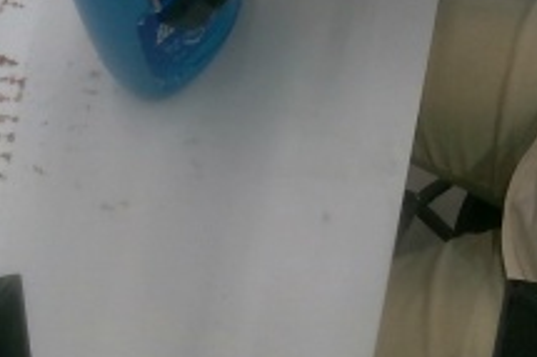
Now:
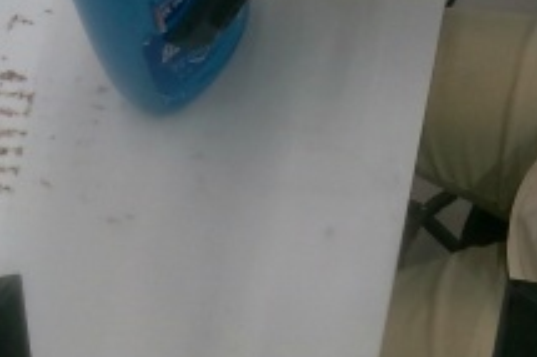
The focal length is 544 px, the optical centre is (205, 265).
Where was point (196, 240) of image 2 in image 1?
[191, 227]
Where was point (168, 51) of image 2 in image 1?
[163, 31]
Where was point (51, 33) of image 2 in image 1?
[42, 17]
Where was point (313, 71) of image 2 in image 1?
[309, 55]
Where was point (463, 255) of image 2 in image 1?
[457, 243]
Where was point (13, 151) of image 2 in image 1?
[5, 137]
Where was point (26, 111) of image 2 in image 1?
[17, 96]
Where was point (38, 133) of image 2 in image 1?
[30, 119]
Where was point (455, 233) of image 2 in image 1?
[449, 221]
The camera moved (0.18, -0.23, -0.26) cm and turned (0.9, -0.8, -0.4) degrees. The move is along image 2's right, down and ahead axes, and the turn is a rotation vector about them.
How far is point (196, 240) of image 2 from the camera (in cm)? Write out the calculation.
Match in image 1: (191, 227)
Lens distortion: small
Corrected for the turn = (191, 227) rotated by (-0.9, 0.8, 0.4) degrees = (199, 236)
Shift in y = 236 - 240 = -4 px, too small to triangulate
Depth by eye: about 31.0 cm
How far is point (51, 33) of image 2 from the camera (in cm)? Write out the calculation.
Match in image 1: (42, 17)
Lens distortion: small
Corrected for the turn = (42, 17) rotated by (-0.9, 0.8, 0.4) degrees = (53, 27)
Shift in y = 27 - 33 = -6 px, too small to triangulate
Depth by eye: about 31.9 cm
